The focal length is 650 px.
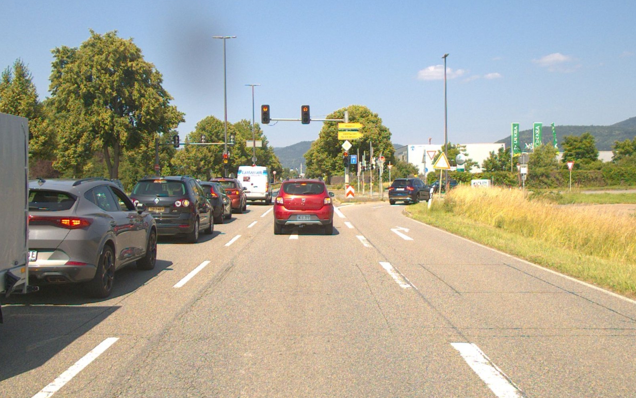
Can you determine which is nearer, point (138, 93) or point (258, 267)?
point (258, 267)

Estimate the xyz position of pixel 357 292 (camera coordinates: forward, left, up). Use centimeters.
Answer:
(899, -54, -124)

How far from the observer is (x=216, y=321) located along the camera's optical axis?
716 centimetres

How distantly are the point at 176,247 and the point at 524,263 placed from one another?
7582 millimetres

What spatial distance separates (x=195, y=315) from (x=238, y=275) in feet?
10.3

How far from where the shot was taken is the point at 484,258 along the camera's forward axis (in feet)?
42.3

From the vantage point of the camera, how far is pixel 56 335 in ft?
21.4

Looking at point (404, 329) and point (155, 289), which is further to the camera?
point (155, 289)

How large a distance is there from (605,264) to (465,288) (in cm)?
424

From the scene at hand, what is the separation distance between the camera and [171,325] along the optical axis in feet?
22.9

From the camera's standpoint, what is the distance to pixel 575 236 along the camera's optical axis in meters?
16.4

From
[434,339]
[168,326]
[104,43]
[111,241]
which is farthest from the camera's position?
[104,43]

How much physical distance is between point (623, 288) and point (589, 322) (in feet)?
8.19

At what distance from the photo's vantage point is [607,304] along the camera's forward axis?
27.0 ft

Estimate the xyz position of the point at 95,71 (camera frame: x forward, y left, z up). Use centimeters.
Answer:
(6524, 2257, 1233)

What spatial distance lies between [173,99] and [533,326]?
69.2m

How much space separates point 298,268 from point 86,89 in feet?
196

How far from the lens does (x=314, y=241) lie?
16672 millimetres

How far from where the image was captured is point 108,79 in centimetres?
6498

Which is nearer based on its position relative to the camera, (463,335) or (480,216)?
(463,335)

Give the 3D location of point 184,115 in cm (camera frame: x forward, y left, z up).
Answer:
(7053, 1458, 877)

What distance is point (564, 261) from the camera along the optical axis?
11875 mm

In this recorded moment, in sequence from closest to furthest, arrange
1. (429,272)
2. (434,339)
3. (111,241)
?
(434,339) → (111,241) → (429,272)
